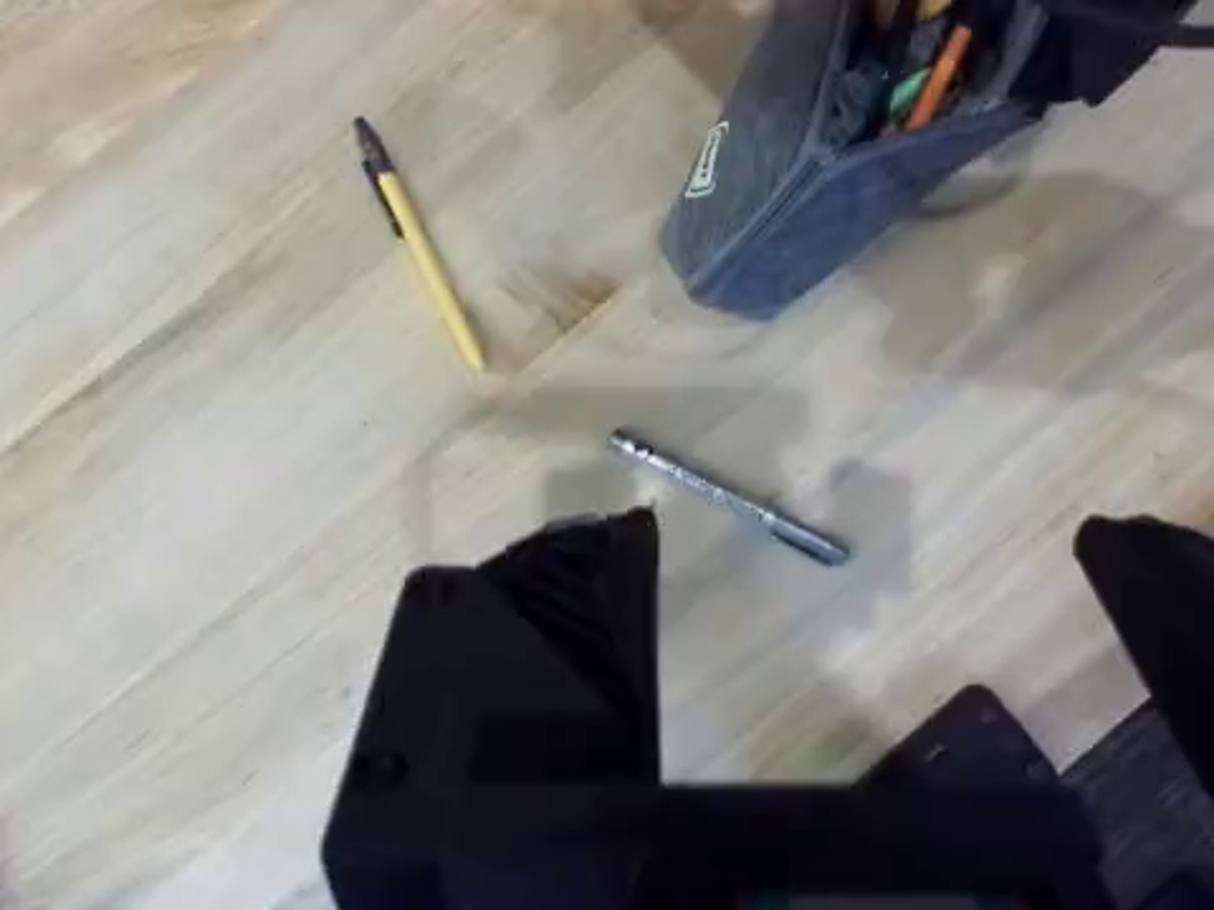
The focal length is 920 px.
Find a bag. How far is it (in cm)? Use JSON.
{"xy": [808, 188], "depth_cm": 40.6}
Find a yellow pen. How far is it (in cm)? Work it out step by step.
Location: (418, 246)
Edges: (354, 119), (480, 370)
Span in pixels = sqrt((480 - 354)^2 + (370 - 119)^2) = 281 px
Actual span: about 14.7 cm
Depth = focal length * actual span / span in pixels = 920 * 14.7 / 281 = 48.1 cm
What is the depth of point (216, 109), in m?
0.486
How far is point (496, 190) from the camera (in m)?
0.493
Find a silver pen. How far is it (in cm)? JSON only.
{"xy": [727, 496], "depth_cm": 49.3}
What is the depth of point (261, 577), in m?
0.488
